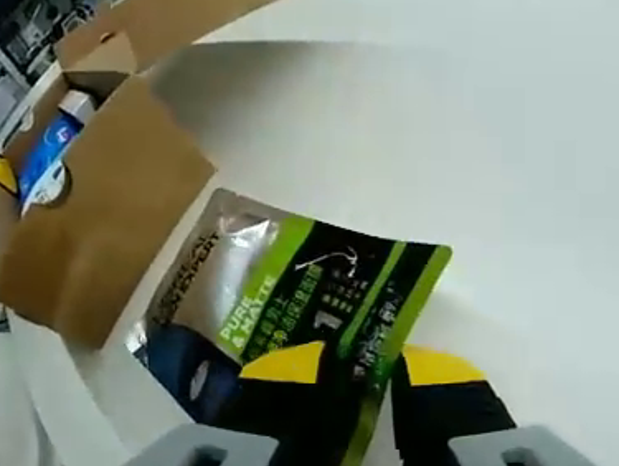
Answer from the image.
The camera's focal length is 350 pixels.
Checking: how far is the spot at (476, 247) from my camera right now?
about 13.8 centimeters
How far does the open shoe box at (99, 202) lie from the point of view of this shot?
about 15.7 centimeters
Compute the depth of the spot at (375, 283) in camera coordinates.
about 10.6 centimeters
I want to know how far the spot at (299, 184) is from the camera.
about 19.4 centimeters
Has the spot at (464, 233) got more than 27 centimeters of space between it and the camera?
nope
What's nearer the camera in this picture, the spot at (189, 103) or the spot at (581, 199)?
the spot at (581, 199)
